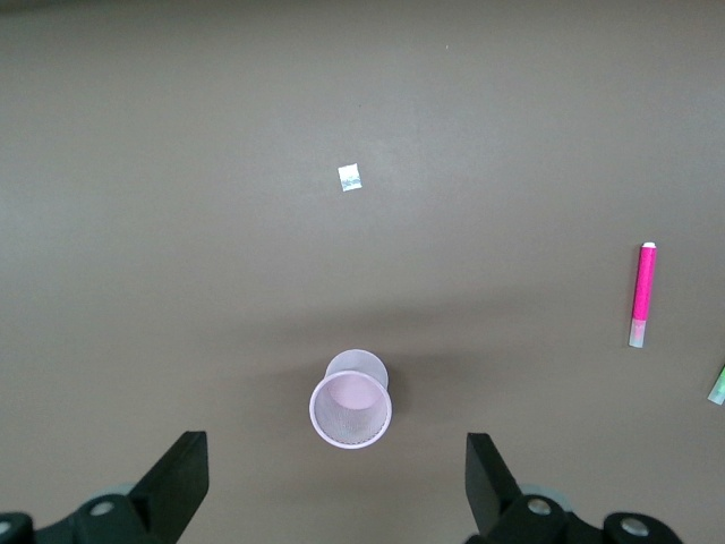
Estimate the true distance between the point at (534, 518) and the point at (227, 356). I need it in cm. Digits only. 52.8
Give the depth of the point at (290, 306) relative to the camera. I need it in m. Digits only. 0.566
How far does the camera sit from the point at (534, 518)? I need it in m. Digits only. 0.100
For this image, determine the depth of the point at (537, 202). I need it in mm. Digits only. 538
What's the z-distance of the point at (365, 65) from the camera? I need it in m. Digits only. 0.526
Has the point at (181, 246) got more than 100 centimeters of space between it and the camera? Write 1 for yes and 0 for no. 0
